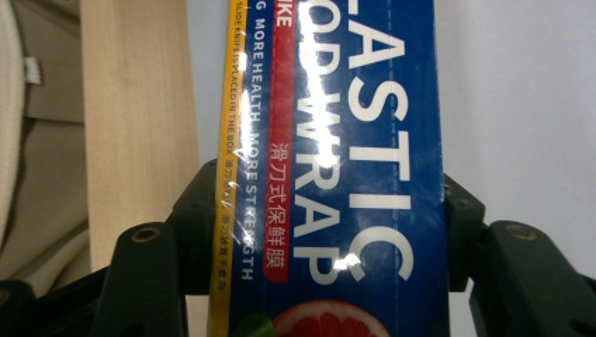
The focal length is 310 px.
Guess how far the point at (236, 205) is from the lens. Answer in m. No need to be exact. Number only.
0.07
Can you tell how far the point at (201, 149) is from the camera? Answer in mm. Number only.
163
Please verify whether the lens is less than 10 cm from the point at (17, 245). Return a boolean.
False
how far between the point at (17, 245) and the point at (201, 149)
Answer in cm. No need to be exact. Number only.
12
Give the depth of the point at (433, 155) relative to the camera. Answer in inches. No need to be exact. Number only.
3
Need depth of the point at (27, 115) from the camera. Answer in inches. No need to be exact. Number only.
7
